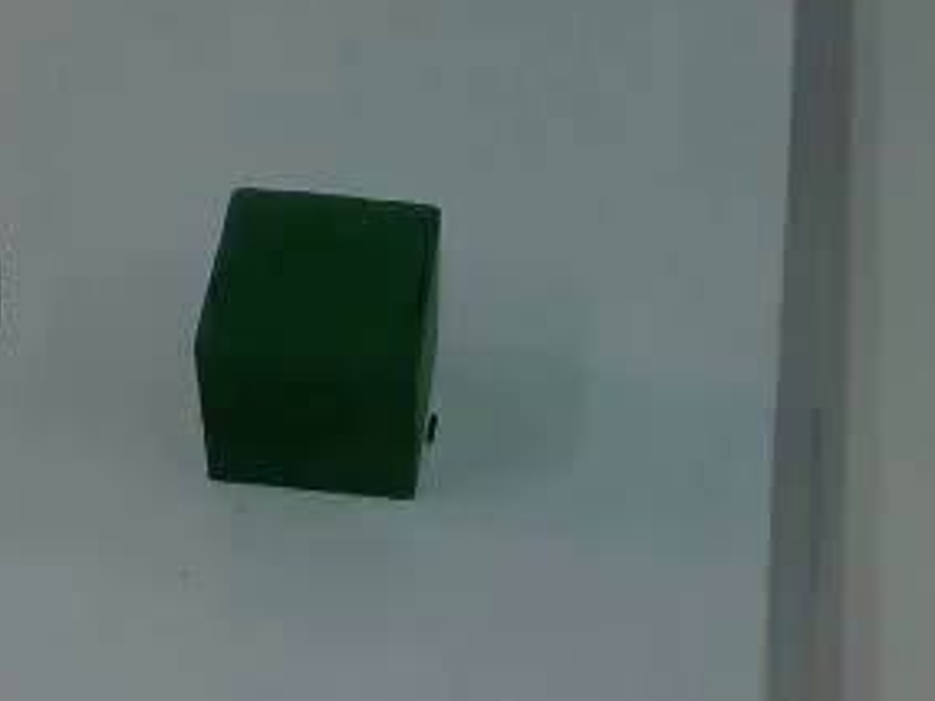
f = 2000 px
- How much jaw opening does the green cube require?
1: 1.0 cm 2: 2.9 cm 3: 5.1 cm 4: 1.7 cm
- 3
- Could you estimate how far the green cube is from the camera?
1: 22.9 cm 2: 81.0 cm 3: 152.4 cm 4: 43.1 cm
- 4
